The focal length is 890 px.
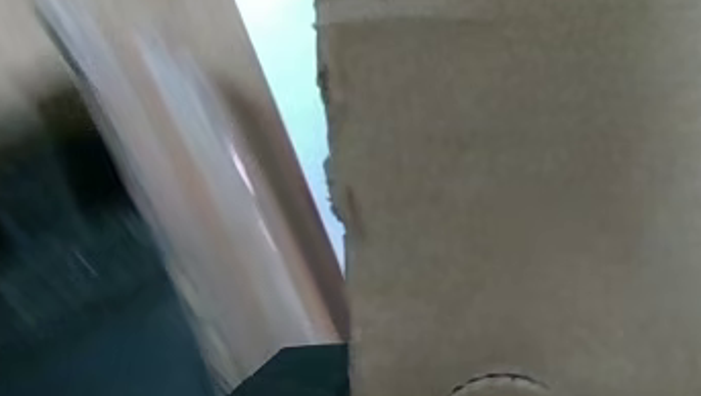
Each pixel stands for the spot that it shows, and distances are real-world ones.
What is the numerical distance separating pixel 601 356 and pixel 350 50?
0.052m

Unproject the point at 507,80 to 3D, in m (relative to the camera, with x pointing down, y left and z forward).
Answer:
(-0.015, -0.020, 0.113)

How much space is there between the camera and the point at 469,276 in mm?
117

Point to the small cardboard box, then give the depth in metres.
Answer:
(530, 201), 0.114 metres

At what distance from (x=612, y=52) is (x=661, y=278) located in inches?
1.16

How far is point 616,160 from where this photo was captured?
0.111 meters

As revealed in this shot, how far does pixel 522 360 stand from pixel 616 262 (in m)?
0.018

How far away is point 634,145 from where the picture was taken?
0.110m

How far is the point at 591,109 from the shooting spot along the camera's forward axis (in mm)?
111

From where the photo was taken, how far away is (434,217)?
0.383 ft

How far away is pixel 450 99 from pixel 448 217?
15mm

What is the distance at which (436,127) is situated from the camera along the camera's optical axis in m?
0.115

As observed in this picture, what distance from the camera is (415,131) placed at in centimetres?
11.6

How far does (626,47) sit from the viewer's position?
0.109 m

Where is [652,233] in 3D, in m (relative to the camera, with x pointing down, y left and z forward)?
(0.005, -0.039, 0.111)
